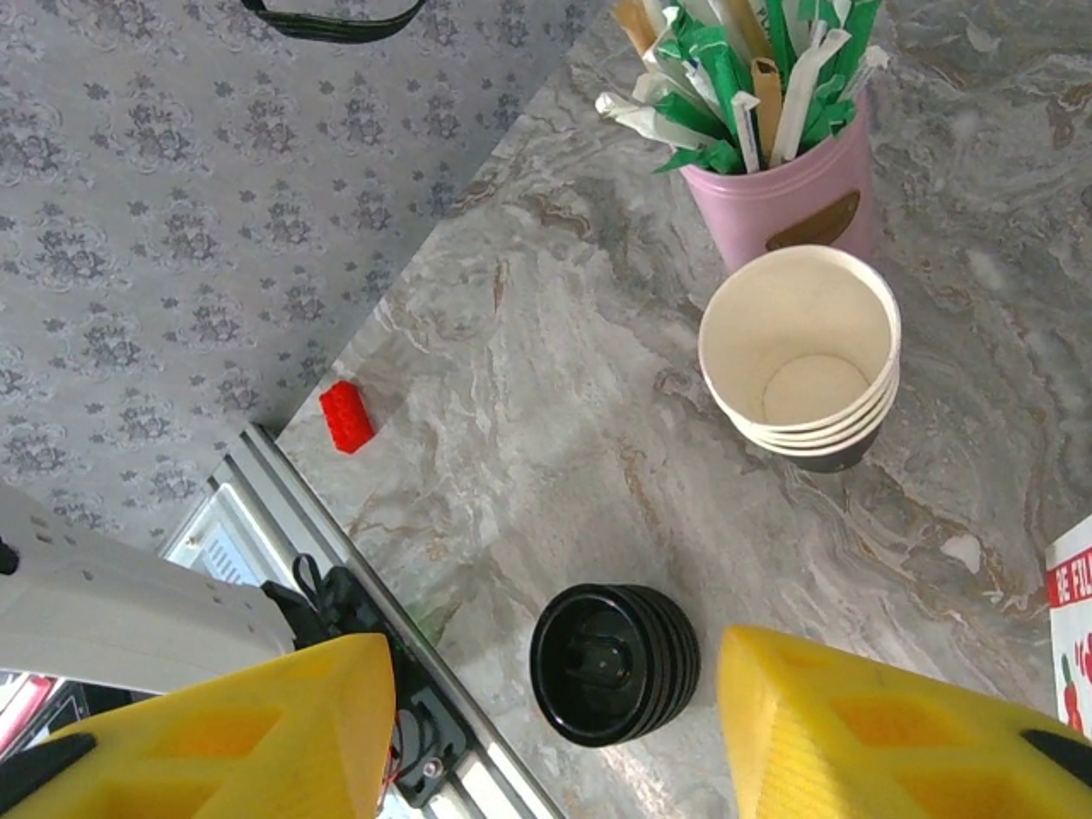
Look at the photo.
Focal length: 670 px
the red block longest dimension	0.069 metres.
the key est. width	Not in frame.
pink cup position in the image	802,214
